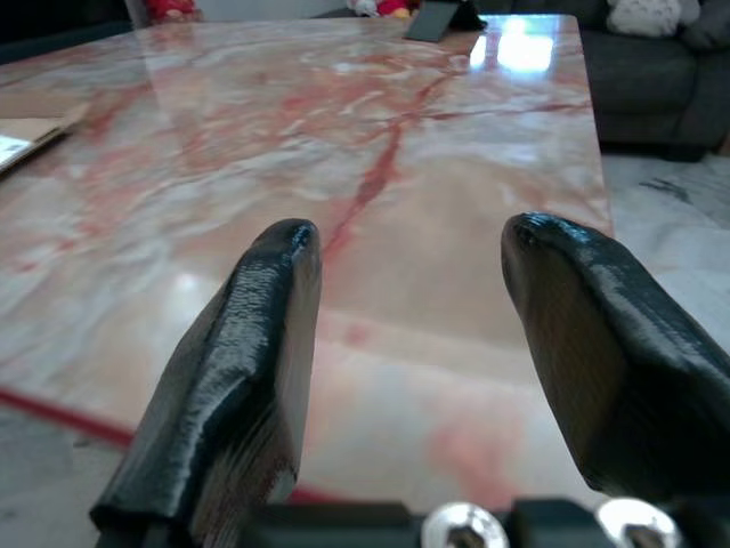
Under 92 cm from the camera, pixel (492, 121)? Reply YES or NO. YES
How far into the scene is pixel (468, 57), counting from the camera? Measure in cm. Approximately 55.1 cm
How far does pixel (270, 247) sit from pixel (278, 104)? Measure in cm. Approximately 41.1 cm
